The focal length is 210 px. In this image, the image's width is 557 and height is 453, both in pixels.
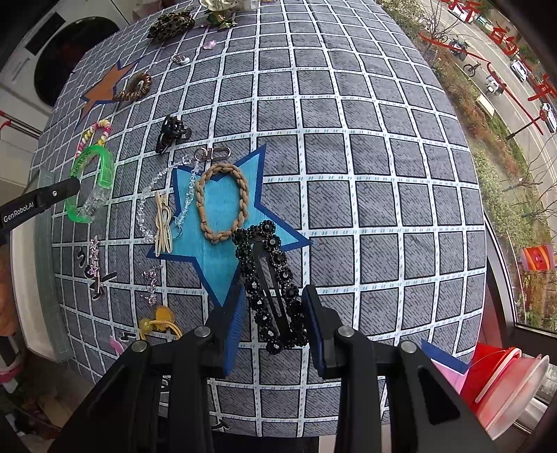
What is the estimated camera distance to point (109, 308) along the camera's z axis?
0.557 ft

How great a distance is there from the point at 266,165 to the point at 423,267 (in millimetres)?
157

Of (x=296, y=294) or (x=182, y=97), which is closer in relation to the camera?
(x=296, y=294)

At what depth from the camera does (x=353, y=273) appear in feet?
0.503

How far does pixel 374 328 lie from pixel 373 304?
2.1cm

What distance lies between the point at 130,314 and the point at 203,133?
18.7cm

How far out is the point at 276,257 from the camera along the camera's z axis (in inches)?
4.92

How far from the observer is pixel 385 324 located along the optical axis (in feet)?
0.481

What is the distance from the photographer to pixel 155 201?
174 millimetres

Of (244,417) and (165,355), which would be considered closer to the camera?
(165,355)

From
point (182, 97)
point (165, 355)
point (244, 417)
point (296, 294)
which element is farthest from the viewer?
point (182, 97)

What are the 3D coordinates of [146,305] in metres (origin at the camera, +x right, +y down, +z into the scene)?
(-0.116, 0.063, 0.166)

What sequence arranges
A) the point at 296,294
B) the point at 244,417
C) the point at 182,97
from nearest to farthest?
the point at 296,294 → the point at 244,417 → the point at 182,97

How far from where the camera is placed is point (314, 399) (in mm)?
146

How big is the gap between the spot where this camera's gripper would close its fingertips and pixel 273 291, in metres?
0.004

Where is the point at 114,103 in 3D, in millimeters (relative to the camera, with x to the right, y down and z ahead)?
(-225, -191, 196)

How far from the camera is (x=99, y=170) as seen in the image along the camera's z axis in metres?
0.186

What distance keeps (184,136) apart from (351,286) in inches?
7.70

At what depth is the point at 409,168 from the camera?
15.6 centimetres

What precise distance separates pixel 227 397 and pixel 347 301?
0.452ft

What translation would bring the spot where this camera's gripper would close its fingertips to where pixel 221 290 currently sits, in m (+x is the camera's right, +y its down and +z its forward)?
(-0.041, 0.005, 0.032)

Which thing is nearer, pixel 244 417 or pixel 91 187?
pixel 244 417

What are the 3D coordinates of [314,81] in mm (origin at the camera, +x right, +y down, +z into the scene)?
(42, -157, 171)

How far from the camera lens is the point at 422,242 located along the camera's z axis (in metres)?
0.149

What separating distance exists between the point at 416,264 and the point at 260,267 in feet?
0.424

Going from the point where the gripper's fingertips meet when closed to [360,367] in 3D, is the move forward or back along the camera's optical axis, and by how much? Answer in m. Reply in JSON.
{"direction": "back", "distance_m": 0.074}

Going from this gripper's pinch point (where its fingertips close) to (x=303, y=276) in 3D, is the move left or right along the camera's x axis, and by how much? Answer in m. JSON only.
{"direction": "right", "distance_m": 0.022}
